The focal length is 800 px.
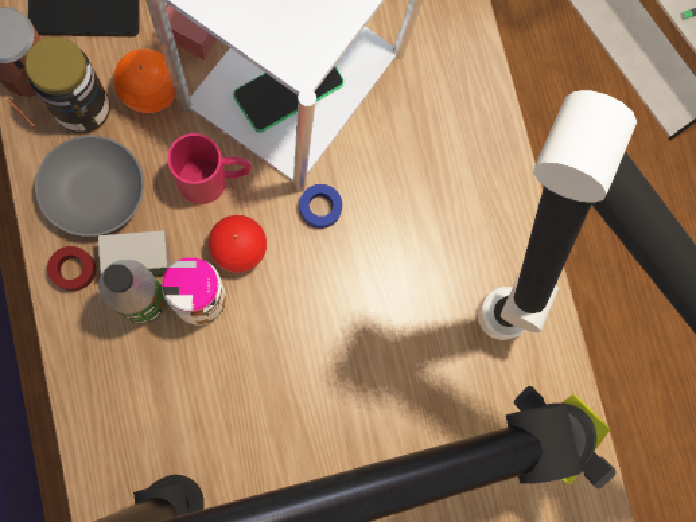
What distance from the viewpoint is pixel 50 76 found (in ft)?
3.159

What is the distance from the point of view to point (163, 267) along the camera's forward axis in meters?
1.027

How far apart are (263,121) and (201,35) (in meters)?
0.138

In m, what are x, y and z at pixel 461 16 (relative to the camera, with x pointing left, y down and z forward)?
(-0.166, -0.357, 1.179)

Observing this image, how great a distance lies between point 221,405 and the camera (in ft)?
3.424

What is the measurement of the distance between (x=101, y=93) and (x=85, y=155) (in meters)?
0.087

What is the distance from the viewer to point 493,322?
41.72 inches

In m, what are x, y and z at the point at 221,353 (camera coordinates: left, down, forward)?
(0.165, 0.121, 1.057)

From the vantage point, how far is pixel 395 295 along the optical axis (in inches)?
42.96

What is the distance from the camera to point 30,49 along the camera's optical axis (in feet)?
3.176

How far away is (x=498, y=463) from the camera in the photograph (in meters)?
0.660

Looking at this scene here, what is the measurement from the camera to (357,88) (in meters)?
1.132

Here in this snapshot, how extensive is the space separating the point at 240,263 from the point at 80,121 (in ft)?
0.908

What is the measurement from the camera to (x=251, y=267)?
3.411ft

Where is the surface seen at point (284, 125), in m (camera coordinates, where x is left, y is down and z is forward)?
(0.086, -0.185, 1.112)
